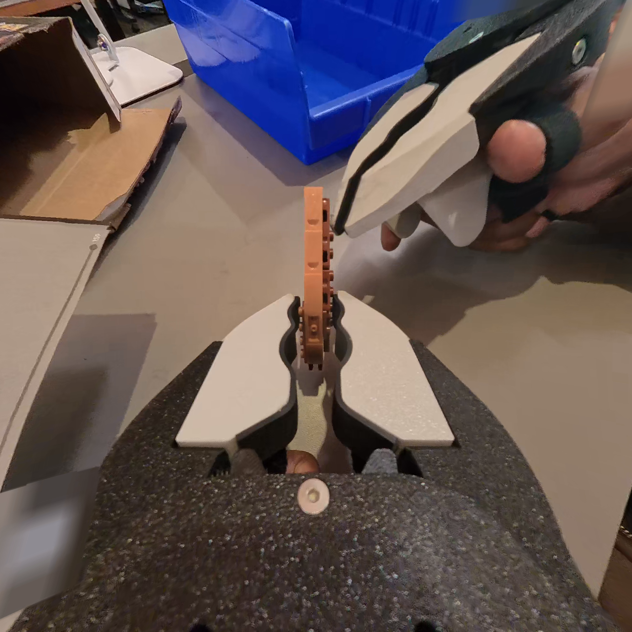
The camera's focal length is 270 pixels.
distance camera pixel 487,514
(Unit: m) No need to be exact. 0.05 m.
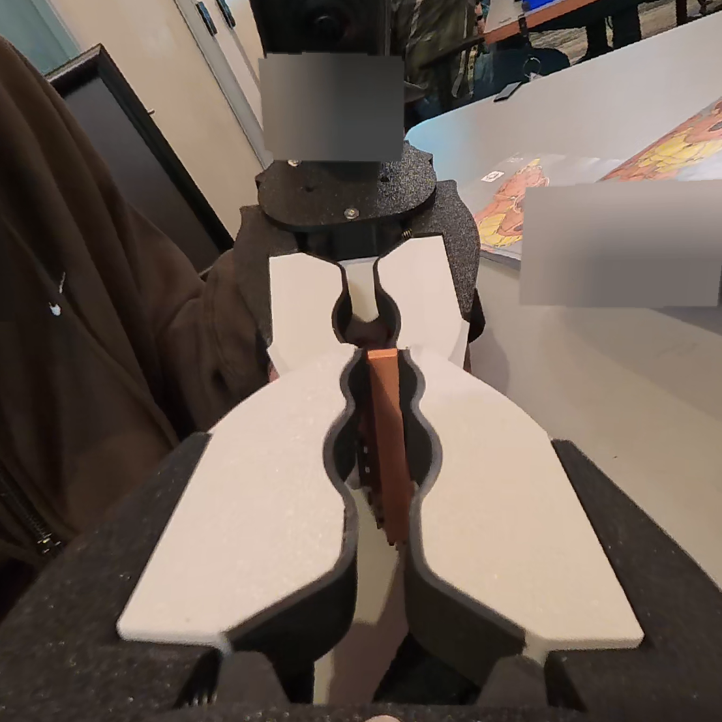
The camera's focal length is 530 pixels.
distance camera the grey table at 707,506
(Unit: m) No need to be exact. 0.17 m.
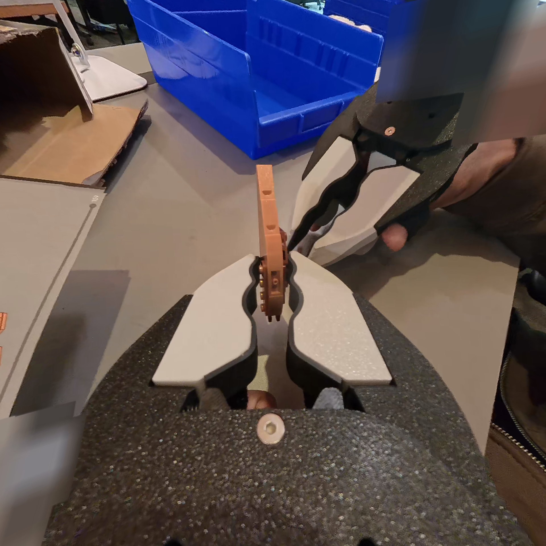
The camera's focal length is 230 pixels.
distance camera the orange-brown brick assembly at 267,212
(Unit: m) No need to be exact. 0.12 m.
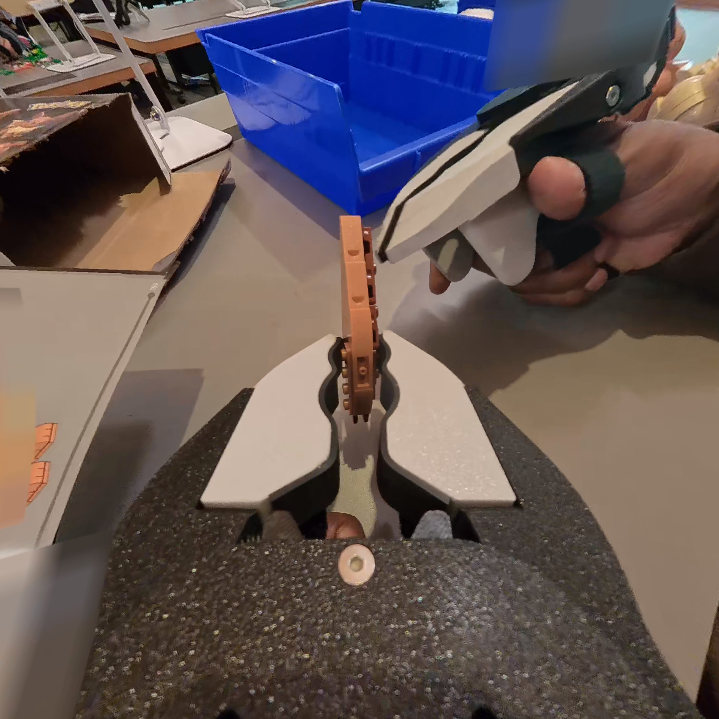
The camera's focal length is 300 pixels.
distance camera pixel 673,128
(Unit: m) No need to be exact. 0.13 m.
